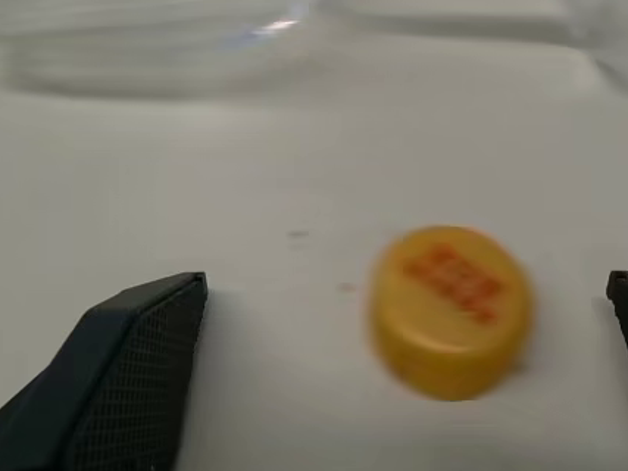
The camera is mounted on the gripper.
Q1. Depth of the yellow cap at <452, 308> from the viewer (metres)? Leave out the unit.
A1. 0.090

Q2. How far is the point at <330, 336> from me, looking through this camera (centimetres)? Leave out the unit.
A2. 10.2

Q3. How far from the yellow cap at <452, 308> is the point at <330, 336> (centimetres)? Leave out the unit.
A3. 2.3

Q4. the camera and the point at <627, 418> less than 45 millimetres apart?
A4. No

